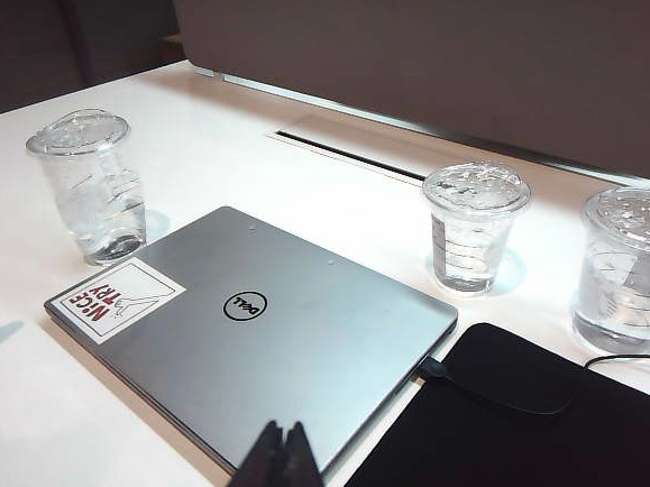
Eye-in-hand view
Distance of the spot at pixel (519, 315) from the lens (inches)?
18.7 in
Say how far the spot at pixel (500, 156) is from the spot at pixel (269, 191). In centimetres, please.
34.6 cm
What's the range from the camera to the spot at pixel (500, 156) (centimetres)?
75.8 cm
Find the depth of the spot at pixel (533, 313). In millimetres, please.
476 mm
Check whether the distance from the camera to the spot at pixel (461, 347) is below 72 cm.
yep
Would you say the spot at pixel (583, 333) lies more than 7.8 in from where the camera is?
yep
